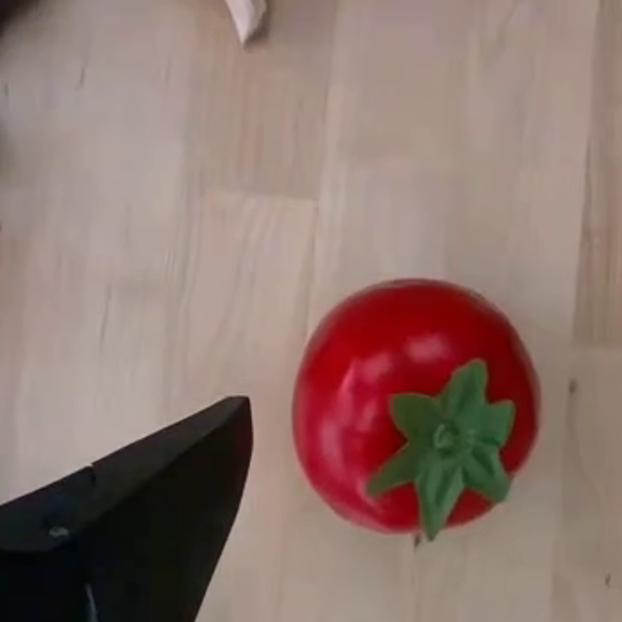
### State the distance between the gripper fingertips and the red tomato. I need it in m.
About 0.025 meters from the red tomato.

